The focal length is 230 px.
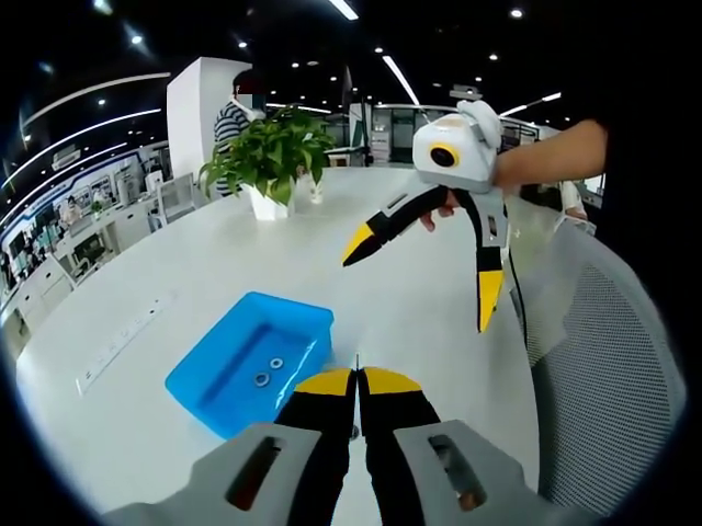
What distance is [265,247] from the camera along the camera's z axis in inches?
19.99

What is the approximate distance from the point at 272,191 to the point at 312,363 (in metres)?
0.484

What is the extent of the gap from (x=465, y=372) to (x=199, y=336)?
13.87 inches

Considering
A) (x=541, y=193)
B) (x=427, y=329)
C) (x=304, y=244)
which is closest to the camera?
(x=427, y=329)

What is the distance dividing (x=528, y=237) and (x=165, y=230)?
3.527m

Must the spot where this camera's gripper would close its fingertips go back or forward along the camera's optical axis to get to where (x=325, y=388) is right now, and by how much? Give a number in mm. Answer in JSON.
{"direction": "back", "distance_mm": 30}

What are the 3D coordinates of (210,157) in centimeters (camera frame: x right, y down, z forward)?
(-188.8, -137.9, 233.4)

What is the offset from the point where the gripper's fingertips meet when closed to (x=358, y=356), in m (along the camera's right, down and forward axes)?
(-0.001, 0.047, 0.133)

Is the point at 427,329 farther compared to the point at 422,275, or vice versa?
the point at 422,275

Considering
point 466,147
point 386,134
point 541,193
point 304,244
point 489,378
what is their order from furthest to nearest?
point 386,134, point 541,193, point 304,244, point 489,378, point 466,147

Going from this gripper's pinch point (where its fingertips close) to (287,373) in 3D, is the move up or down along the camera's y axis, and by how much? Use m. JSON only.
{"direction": "down", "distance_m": 0.062}

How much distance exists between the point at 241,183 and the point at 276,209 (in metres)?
0.138

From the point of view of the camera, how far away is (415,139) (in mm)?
184

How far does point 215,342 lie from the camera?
0.706 ft

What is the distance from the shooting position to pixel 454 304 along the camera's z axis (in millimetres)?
322

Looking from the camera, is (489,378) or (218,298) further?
(218,298)

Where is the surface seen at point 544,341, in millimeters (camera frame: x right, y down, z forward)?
(266, 110, 233)

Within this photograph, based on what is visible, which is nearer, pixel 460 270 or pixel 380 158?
pixel 460 270

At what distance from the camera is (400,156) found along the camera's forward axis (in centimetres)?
567.2

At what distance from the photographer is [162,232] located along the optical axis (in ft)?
2.227

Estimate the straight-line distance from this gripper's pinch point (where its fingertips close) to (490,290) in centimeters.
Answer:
12.1

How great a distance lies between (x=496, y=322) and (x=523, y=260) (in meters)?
2.301

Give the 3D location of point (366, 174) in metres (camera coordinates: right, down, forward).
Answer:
(0.068, -0.554, 1.370)

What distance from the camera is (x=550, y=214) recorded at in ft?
11.282

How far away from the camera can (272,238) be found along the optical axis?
1.815 ft

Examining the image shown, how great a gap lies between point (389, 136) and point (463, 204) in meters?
6.312

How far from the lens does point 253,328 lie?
27.5cm
